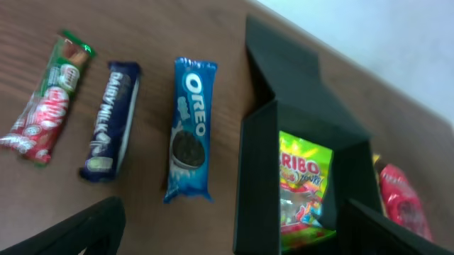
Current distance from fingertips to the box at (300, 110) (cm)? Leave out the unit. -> 24.1
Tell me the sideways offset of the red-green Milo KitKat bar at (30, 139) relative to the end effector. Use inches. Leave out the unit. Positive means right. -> -6.7
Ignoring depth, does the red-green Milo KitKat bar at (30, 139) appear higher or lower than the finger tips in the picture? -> higher
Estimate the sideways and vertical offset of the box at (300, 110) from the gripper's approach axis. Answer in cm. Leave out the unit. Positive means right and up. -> (9.6, -4.2)
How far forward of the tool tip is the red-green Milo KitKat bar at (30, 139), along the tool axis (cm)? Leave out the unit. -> 10.2
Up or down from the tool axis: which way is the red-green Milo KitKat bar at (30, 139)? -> down
